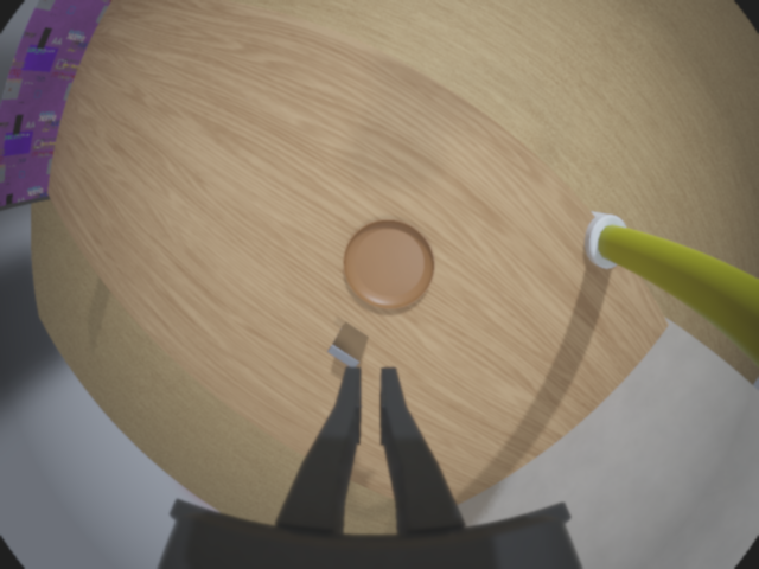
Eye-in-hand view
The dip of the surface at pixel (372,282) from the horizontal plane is 0 degrees.
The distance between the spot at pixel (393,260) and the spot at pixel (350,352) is 15.5 centimetres.
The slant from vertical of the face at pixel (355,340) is 0 degrees.
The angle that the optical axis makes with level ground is 70 degrees.
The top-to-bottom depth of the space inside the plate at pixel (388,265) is 1.3 centimetres.
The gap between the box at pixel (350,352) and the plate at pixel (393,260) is 5.9 centimetres.
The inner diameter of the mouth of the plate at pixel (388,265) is 13.7 centimetres.
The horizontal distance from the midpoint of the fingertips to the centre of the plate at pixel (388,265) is 4.4 centimetres.
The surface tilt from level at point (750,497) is 90 degrees.
